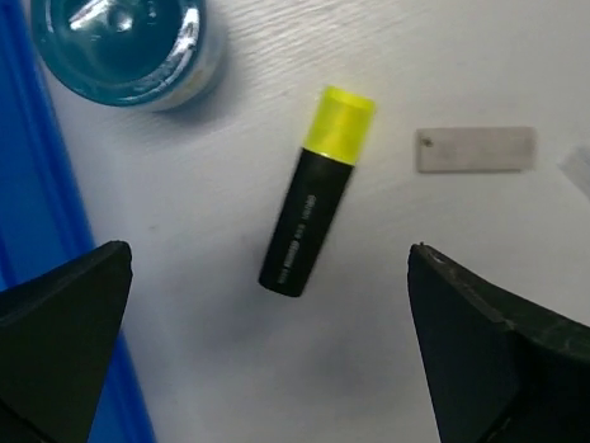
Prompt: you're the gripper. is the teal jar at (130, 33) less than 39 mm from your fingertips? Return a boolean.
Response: False

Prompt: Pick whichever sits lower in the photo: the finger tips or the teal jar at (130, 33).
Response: The finger tips are lower in the photo.

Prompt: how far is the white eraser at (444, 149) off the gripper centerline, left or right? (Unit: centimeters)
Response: Estimate: 8.1 cm right.

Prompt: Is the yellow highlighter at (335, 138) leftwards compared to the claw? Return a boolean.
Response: False

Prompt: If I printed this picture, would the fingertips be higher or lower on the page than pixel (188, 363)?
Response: In the picture, the fingertips appear higher than pixel (188, 363).

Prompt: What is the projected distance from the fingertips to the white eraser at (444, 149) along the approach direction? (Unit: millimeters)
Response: 88 mm in the pointing direction.

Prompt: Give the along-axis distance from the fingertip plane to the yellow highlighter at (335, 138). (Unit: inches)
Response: 3.5 in along the approach axis.

